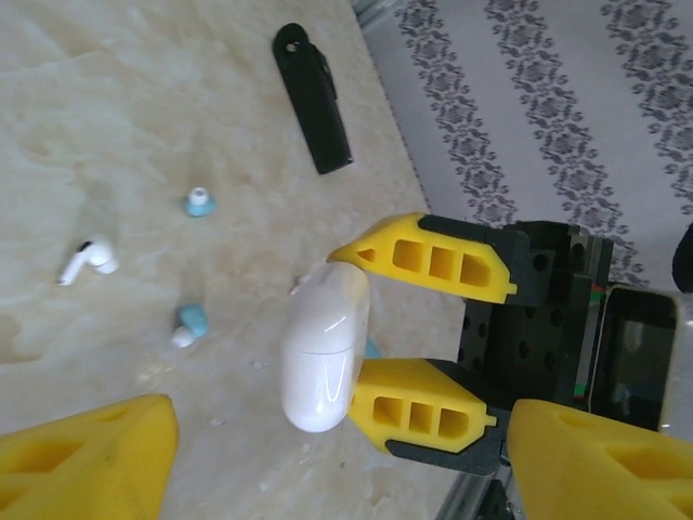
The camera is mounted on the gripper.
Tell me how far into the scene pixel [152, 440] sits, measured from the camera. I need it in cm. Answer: 8.3 centimeters
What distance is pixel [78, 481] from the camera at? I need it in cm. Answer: 6.1 centimeters
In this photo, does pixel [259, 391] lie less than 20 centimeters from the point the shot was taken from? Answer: no
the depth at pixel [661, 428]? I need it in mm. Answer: 95 millimeters
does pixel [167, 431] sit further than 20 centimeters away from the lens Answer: no
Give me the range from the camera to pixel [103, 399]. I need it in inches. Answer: 8.5 inches
